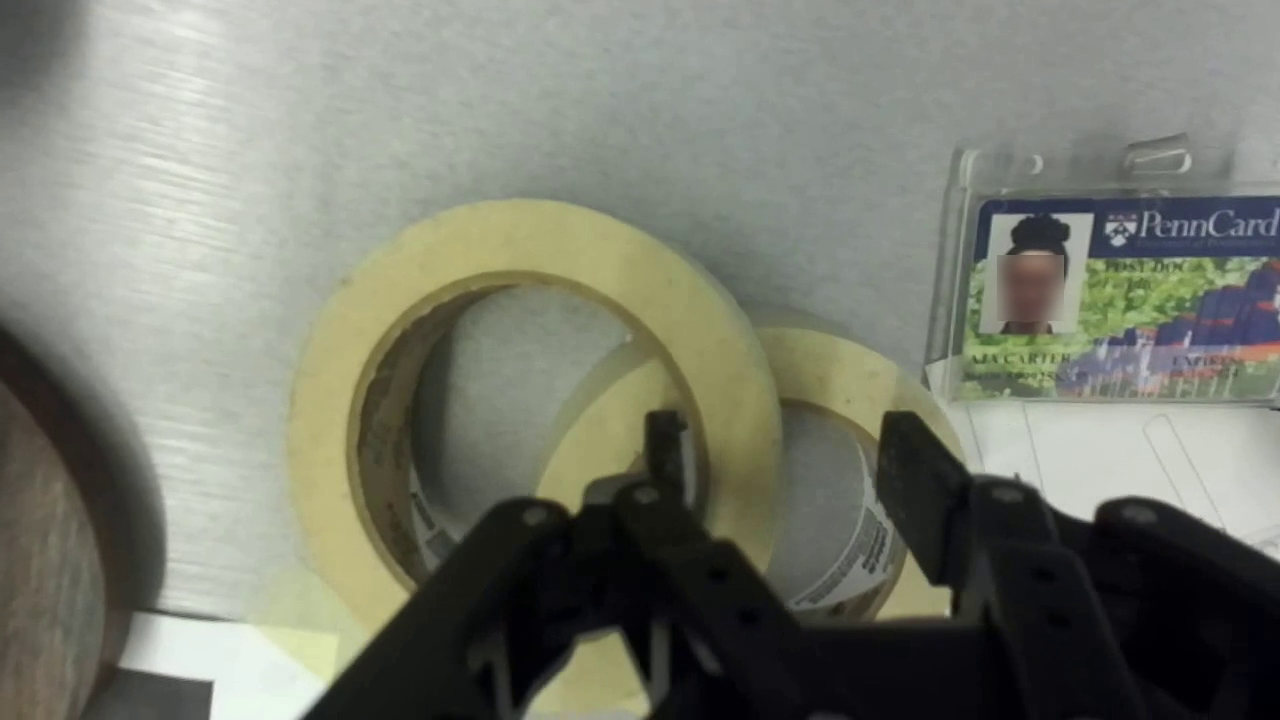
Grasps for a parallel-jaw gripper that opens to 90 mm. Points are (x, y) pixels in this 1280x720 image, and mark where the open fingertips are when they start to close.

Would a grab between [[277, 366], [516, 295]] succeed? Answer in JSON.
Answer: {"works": false, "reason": "finger_hits_object"}

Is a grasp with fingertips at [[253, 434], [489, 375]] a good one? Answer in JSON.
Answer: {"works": true}

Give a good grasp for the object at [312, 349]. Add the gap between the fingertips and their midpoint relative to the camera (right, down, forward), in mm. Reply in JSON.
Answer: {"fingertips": [[425, 157], [500, 337]], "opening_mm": 44, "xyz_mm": [-41, -26, 169]}

